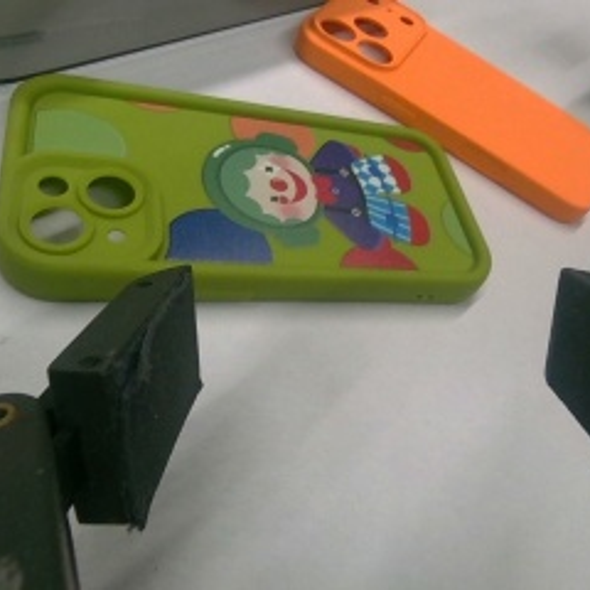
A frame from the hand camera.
The estimate for the length of the green phone case near 306,202 is six inches.
